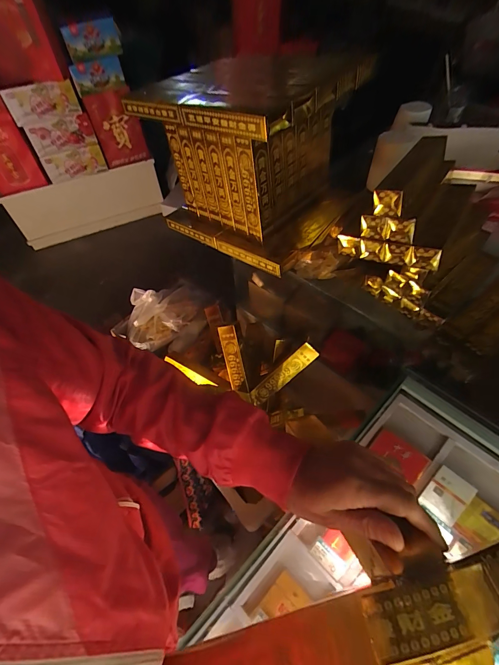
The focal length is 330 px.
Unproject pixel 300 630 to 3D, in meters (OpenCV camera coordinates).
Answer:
(0.037, 0.218, 0.238)

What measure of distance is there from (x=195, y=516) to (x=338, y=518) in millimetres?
956

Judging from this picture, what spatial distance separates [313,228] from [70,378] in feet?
1.91

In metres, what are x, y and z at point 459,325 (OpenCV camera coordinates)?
(0.376, -0.013, 0.581)

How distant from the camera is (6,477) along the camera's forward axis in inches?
7.04

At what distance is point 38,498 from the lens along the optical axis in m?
0.19

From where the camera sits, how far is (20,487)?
0.18 meters

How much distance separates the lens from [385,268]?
0.63m

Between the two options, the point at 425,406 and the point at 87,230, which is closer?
the point at 425,406

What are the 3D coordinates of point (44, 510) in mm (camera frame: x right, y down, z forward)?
(-118, 103, 188)

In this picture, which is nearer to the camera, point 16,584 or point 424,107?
point 16,584

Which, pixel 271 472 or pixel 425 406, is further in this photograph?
pixel 425 406

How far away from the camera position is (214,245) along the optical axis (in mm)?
785

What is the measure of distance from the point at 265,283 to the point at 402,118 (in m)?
0.58

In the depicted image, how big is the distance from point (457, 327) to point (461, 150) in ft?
1.65

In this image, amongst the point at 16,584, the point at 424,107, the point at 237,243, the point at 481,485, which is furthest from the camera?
the point at 424,107

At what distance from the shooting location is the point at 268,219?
693mm

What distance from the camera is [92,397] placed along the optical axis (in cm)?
31.8

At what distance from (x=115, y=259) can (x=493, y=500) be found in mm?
2365

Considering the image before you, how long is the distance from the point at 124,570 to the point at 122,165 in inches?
86.23

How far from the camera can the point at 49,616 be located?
175 millimetres

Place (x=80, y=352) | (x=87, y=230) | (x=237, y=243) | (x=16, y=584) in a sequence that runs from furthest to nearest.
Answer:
(x=87, y=230) > (x=237, y=243) > (x=80, y=352) > (x=16, y=584)

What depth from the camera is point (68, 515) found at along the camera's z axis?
0.641 ft
